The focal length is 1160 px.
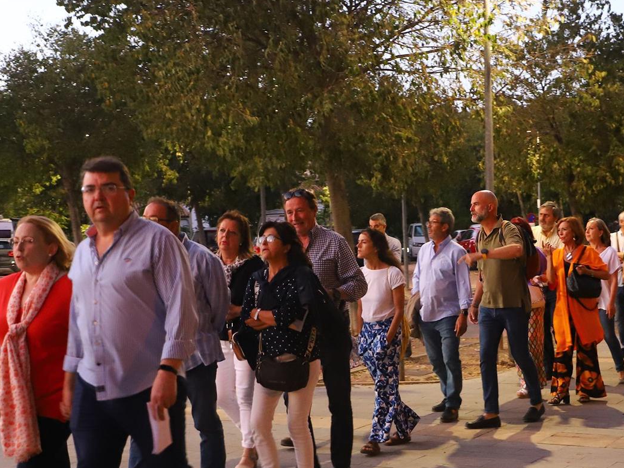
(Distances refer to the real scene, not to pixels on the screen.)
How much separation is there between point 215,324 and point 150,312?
177 cm

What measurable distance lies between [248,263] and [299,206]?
0.53 meters

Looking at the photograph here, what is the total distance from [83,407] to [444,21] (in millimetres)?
16016

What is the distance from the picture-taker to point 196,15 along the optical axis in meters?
19.6

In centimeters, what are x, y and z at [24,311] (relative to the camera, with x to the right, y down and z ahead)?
(-128, 35, 535)

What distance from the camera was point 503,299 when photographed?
9.17 m

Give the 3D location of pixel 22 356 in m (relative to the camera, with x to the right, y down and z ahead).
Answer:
(-1.27, 0.54, 5.26)

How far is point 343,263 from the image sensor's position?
764 centimetres

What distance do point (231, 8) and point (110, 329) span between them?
1542 centimetres

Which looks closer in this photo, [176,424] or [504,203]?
[176,424]

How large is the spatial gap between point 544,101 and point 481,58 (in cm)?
655

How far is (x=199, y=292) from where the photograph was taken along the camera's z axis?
6520 mm

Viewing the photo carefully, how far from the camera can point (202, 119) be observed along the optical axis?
20.3 meters

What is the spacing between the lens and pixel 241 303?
721cm

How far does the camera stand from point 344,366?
24.3 ft

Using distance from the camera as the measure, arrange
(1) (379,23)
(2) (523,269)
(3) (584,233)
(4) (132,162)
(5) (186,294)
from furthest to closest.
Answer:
(4) (132,162), (1) (379,23), (3) (584,233), (2) (523,269), (5) (186,294)

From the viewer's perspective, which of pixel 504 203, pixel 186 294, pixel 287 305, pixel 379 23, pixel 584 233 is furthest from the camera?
pixel 504 203

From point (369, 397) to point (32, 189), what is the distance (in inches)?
1464

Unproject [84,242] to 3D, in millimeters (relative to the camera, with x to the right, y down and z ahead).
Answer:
(-931, 37, 4907)

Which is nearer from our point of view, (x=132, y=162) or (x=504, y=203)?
(x=132, y=162)

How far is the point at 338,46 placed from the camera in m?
18.9

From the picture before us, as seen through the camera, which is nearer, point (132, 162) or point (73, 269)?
point (73, 269)

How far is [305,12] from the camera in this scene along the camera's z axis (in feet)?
64.6
